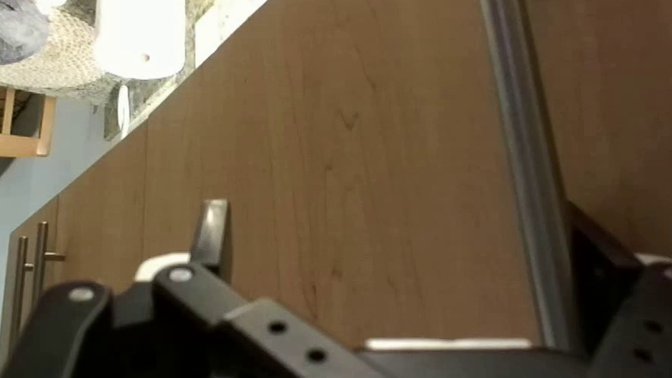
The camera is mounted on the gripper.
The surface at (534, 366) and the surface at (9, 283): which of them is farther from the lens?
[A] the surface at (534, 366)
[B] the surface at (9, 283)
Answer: B
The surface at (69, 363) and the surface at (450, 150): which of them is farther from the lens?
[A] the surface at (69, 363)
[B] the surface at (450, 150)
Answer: B
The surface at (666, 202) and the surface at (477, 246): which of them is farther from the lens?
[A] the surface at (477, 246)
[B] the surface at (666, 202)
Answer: A
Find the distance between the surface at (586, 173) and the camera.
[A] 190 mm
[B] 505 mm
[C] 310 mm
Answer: A
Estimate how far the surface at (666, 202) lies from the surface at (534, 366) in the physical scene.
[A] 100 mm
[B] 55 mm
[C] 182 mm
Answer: A
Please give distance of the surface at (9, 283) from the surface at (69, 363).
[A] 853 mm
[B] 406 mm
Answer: A
